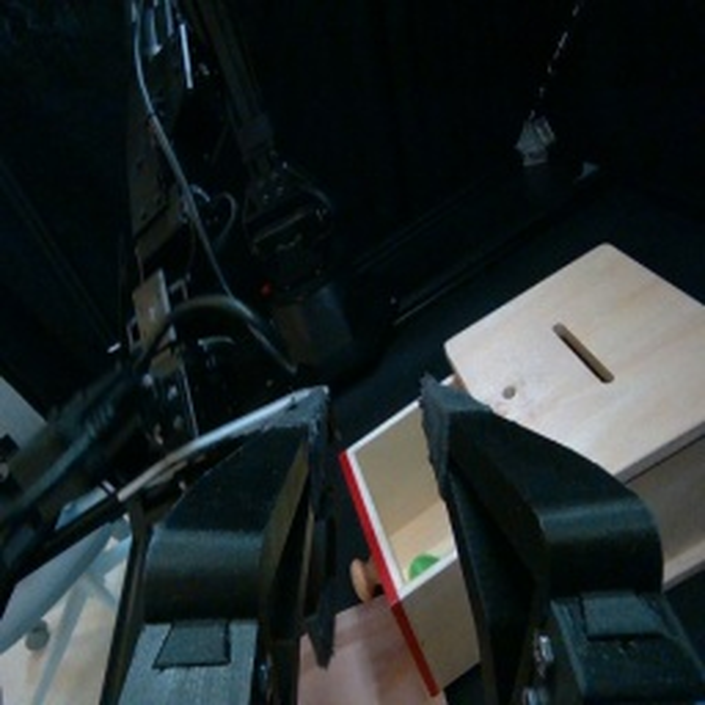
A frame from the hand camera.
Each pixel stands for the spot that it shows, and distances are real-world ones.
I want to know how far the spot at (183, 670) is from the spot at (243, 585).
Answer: 0.5 inches
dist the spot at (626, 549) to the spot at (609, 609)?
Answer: 0.3 inches
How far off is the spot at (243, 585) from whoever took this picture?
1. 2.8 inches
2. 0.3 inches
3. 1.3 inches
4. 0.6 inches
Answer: 1.
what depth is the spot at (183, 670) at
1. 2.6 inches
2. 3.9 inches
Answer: 1.
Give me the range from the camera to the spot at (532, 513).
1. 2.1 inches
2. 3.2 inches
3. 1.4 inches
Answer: 2.
